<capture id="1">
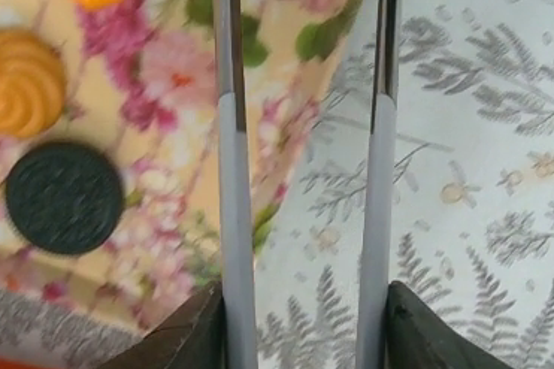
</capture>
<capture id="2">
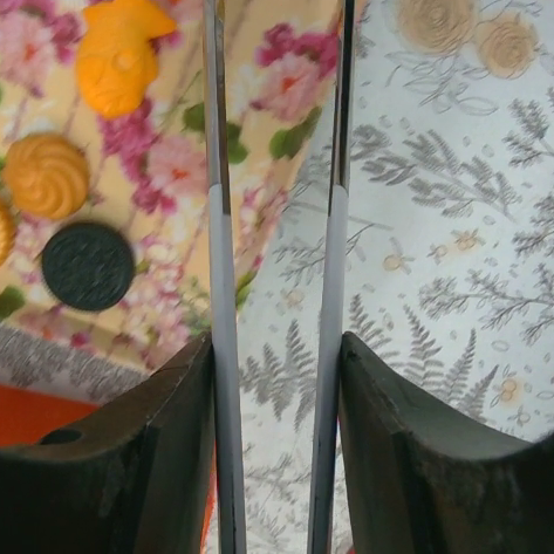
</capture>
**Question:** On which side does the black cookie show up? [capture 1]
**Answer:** Left.

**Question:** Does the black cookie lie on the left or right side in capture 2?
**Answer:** Left.

